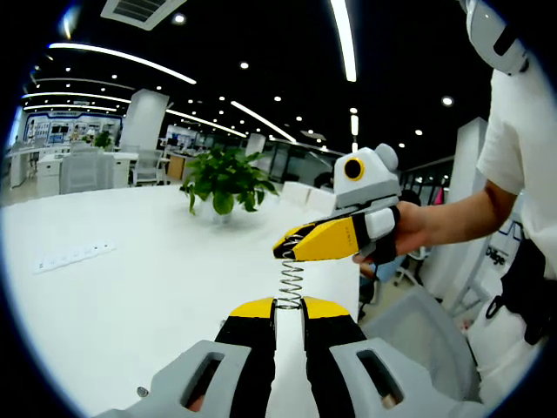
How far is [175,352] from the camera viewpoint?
0.577ft

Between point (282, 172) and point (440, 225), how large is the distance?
17.921 feet

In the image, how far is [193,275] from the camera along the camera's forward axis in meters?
0.368

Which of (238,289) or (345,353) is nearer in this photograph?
(345,353)

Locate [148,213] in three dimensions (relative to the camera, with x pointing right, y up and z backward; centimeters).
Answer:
(-53.9, -0.7, -57.9)

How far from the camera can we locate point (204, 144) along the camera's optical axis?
5650 mm

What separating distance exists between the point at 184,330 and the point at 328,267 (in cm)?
47.7

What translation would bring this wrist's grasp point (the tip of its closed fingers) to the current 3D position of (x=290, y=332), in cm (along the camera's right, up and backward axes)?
(0.5, -16.5, -17.6)

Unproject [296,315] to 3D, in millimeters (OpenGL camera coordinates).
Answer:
(22, -215, -340)

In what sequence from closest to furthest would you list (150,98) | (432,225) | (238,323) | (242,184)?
(238,323)
(432,225)
(242,184)
(150,98)

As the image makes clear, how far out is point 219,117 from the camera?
5.395m

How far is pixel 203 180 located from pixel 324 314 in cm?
64.2

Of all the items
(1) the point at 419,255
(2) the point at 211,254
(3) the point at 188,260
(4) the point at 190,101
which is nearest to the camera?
(3) the point at 188,260

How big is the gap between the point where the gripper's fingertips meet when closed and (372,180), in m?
0.152

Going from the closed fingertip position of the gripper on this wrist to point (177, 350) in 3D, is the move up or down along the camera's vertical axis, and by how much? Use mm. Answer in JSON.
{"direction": "down", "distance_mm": 148}

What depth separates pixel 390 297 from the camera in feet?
5.786

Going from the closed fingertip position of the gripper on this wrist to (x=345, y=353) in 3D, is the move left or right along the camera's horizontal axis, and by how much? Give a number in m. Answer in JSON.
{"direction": "right", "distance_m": 0.018}

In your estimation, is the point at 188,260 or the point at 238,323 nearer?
the point at 238,323

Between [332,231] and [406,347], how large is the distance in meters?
0.279

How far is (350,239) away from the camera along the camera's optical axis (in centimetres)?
12.3

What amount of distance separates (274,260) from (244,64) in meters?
3.593

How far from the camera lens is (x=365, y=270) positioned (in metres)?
0.932

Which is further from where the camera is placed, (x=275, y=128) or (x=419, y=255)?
(x=275, y=128)

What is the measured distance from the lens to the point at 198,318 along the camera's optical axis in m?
0.261

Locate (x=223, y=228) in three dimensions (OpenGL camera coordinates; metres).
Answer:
(-0.236, -0.063, -0.670)

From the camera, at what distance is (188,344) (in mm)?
201

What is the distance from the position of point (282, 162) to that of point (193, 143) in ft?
10.678
